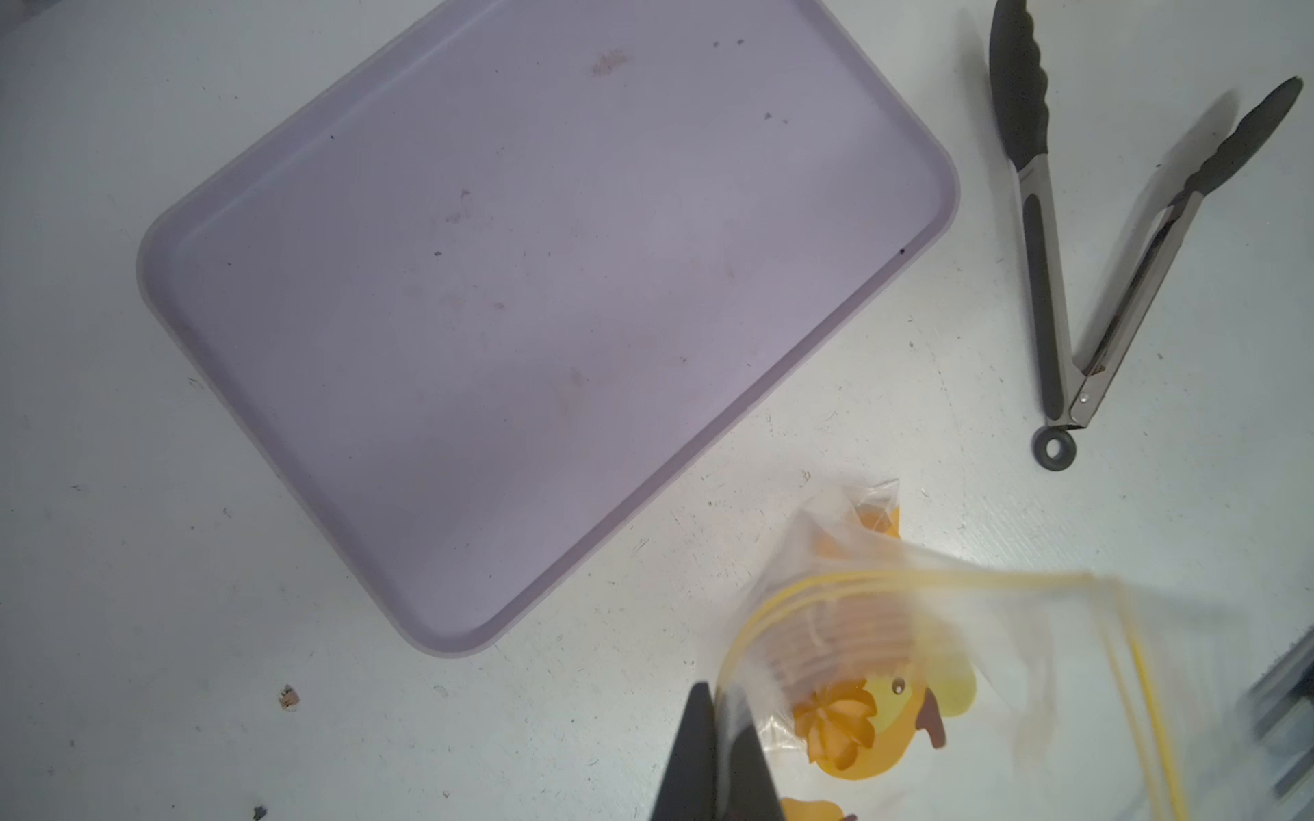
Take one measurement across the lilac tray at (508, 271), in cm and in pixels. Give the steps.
Physical span ≈ 29.4 cm
Edges: (393, 42), (712, 441)
Span in the image = √((712 - 393)² + (441 - 42)²) = 511 px
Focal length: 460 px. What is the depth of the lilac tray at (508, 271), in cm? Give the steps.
Depth = focal length × physical span / span in the image = 460 × 29.4 / 511 = 26.5 cm
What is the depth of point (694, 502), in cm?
25.7
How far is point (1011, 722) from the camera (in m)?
0.28
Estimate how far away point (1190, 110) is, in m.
0.29
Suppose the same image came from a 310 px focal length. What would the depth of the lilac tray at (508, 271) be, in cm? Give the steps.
Depth = focal length × physical span / span in the image = 310 × 29.4 / 511 = 17.8 cm
